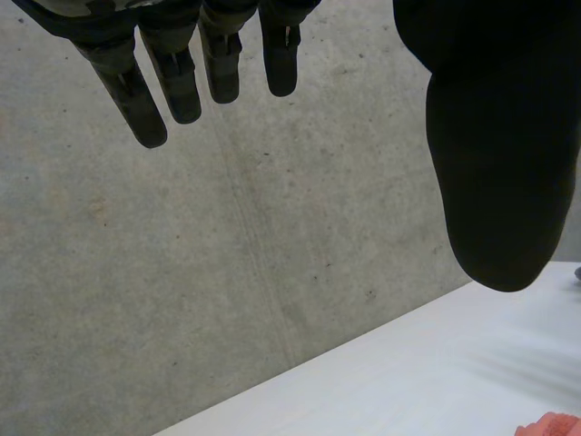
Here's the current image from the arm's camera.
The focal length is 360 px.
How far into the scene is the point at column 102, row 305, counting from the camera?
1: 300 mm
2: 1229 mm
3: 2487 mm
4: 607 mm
4
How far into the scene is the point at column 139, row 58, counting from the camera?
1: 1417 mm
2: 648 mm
2
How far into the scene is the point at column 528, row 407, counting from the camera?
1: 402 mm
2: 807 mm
1
